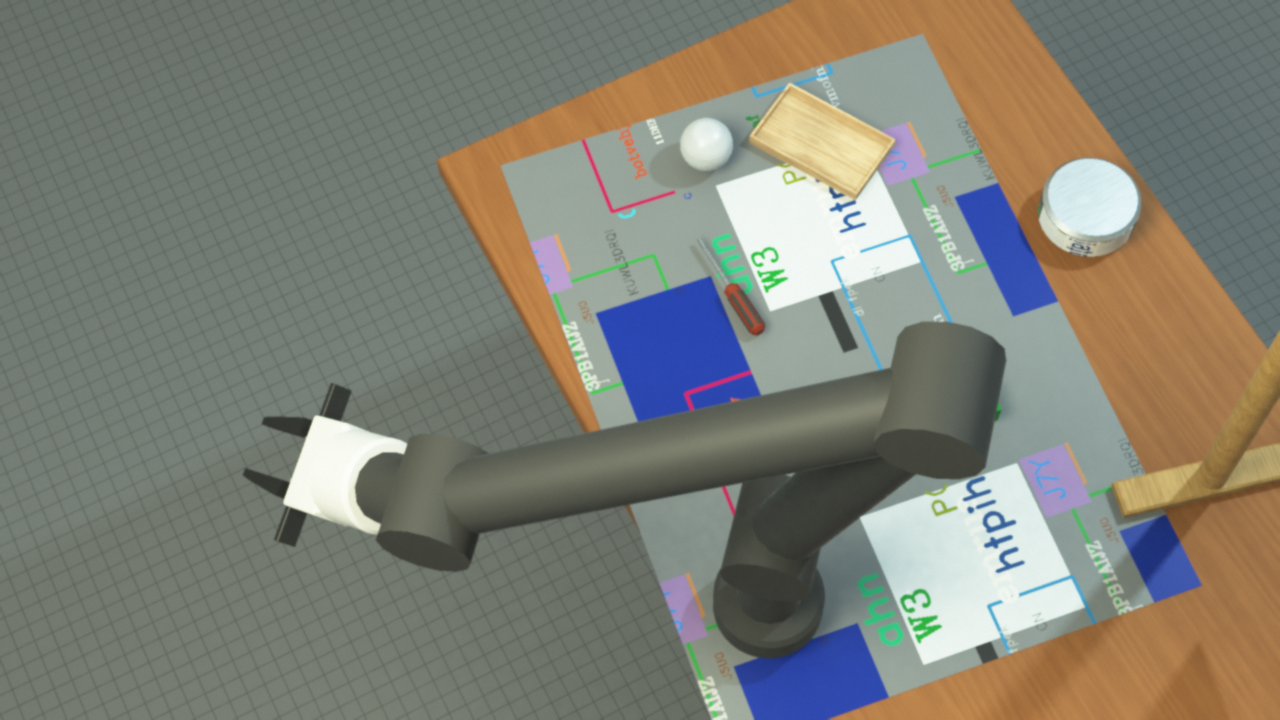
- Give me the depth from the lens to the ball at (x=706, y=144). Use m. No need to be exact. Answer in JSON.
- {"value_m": 1.8}
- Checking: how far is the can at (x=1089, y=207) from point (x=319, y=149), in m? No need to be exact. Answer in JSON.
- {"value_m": 1.3}
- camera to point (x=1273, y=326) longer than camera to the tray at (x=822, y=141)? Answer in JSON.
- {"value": true}
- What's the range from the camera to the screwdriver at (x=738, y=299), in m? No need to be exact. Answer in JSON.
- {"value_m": 1.7}
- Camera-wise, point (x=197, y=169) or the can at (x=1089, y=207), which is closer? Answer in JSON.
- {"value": "can at (x=1089, y=207)"}
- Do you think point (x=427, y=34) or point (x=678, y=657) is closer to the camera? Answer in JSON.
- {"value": "point (x=678, y=657)"}
